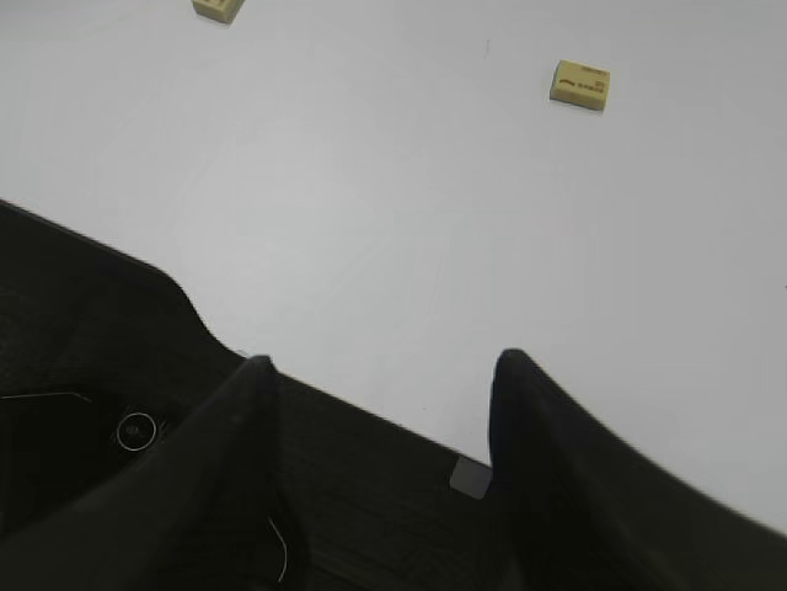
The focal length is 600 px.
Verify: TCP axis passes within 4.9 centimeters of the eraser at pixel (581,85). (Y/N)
N
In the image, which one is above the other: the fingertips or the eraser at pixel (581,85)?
the eraser at pixel (581,85)
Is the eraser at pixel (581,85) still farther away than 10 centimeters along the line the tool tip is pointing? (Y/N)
Y
